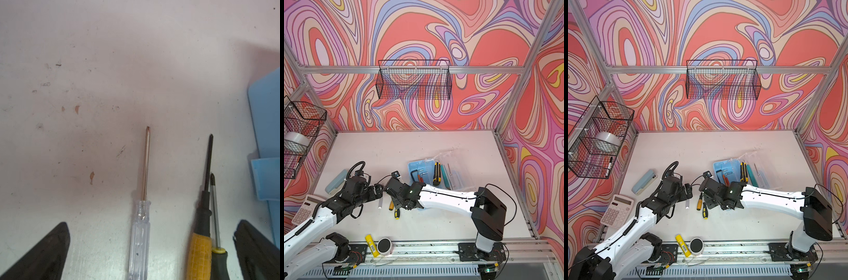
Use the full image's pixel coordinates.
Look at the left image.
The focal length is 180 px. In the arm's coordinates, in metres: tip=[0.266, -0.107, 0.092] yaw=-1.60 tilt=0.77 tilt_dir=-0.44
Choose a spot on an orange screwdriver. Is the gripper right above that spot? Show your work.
Orange screwdriver: pixel (198, 259)
Where the gripper would land: (118, 209)
Error right in the picture ~ 0.076 m
Error up in the picture ~ -0.046 m
Picture right, in the arm's axes = (cos(yaw), sin(yaw)) = (cos(-1.60), sin(-1.60)) = (-0.029, -1.000)
Picture up, in the arm's axes = (-sin(yaw), cos(yaw)) = (1.000, -0.029)
Move = error right * picture right + error up * picture up = 0.076 * (-0.029, -1.000) + (-0.046) * (1.000, -0.029) = (-0.048, -0.075) m
Target = tip + move = (0.266, -0.107) + (-0.048, -0.075) = (0.218, -0.182) m
Distance to move = sqrt((-0.048)**2 + (-0.075)**2) = 0.089 m
Lined up (within 0.02 m)? 0.089 >= 0.02, so no
